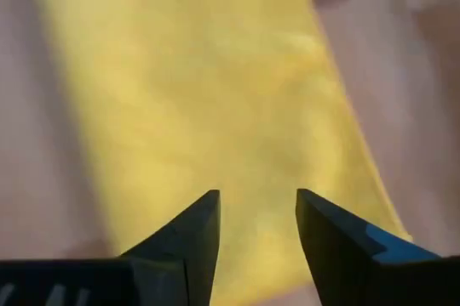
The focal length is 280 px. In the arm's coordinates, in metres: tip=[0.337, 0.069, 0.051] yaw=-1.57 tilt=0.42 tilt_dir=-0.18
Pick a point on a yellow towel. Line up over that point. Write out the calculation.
Yellow towel: pixel (211, 109)
Where the gripper would land: (243, 190)
Error right in the picture ≈ -0.020 m
Error up in the picture ≈ 0.049 m
Picture right, in the arm's axes = (cos(yaw), sin(yaw)) = (cos(-1.57), sin(-1.57)) = (0.001, -1.000)
Picture up, in the arm's axes = (-sin(yaw), cos(yaw)) = (1.000, 0.001)
Move = error right · picture right + error up · picture up = -0.020 · (0.001, -1.000) + 0.049 · (1.000, 0.001) = (0.049, 0.020) m
New position = tip + move = (0.337, 0.069) + (0.049, 0.020) = (0.386, 0.089) m
Distance to move = √(0.049² + 0.020²) = 0.053 m
Lined up to begin with (within 0.02 m)? 0.053 ≥ 0.02, so no
